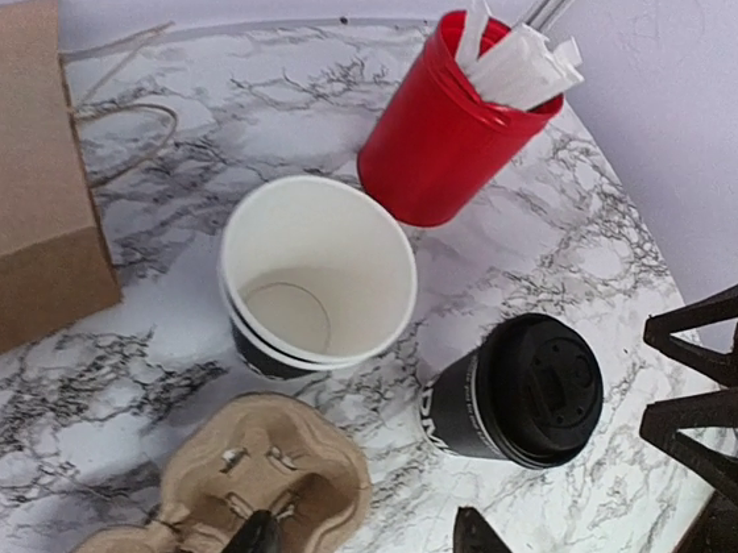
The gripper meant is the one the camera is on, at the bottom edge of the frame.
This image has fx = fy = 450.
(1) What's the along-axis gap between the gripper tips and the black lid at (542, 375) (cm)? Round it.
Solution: 12
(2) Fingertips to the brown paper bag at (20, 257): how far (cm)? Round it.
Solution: 18
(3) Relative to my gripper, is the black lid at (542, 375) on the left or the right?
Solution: right
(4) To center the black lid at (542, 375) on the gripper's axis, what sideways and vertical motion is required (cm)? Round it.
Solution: right by 9, then down by 4
